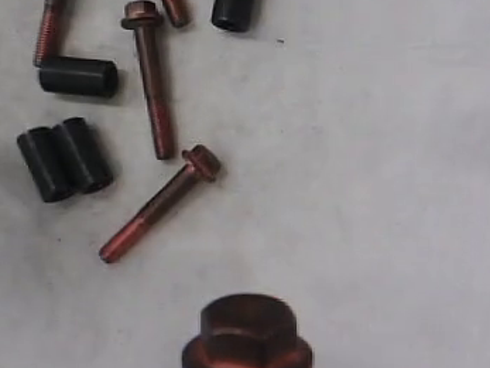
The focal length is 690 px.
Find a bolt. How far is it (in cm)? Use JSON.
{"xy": [202, 166], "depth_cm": 31.9}
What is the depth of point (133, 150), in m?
0.340
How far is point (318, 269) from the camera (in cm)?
32.3
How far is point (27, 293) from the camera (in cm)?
35.0
